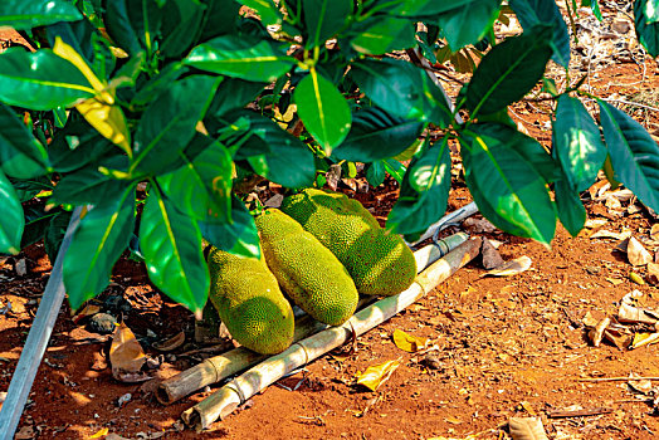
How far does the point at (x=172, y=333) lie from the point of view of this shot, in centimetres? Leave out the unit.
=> 268.7
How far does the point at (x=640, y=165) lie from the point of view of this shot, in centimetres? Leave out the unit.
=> 163.1
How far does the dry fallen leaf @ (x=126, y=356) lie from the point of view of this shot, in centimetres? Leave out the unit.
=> 254.5
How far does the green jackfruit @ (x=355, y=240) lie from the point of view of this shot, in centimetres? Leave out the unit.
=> 272.1
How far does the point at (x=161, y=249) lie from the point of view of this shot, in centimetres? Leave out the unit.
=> 152.5
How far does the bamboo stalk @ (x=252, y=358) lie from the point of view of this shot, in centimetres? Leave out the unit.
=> 255.4
